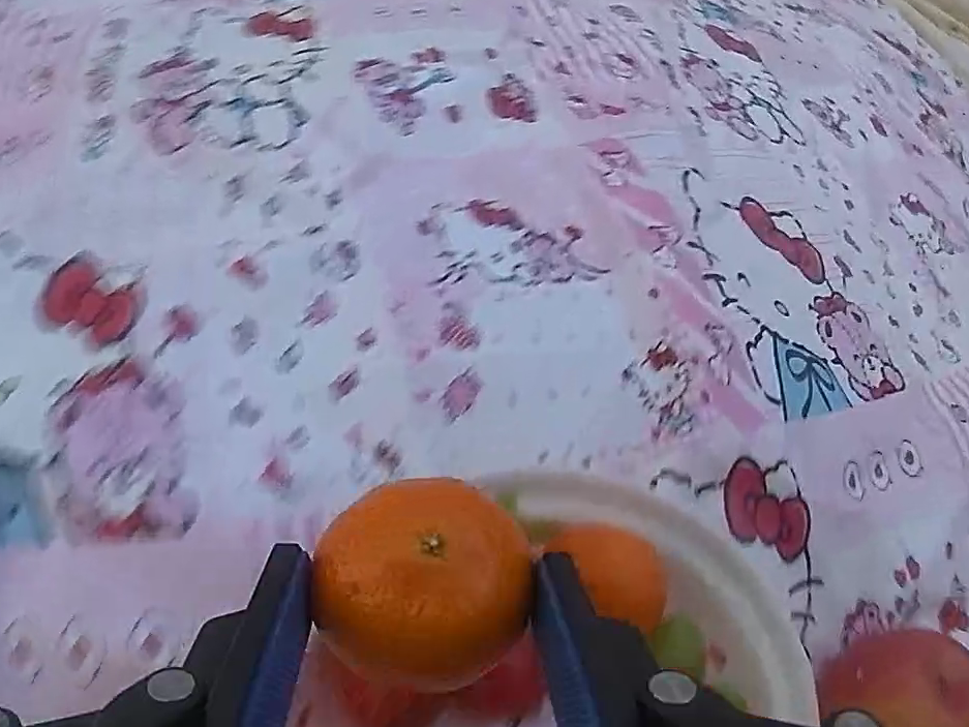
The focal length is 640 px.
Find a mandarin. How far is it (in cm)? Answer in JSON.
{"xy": [423, 569], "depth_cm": 10.4}
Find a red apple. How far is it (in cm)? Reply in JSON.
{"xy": [922, 686], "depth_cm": 14.5}
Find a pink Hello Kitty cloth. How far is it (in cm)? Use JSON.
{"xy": [158, 228], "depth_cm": 23.1}
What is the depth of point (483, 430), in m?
0.21
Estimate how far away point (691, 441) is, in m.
0.22
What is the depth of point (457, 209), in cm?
26.3
